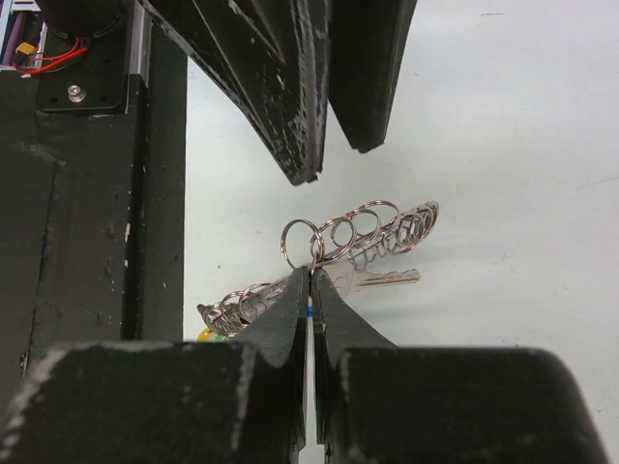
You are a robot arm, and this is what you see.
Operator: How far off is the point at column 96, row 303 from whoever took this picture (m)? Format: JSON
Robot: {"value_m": 0.27}
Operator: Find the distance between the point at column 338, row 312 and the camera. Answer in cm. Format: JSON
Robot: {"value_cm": 10}
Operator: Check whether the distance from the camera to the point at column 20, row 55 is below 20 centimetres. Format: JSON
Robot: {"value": false}
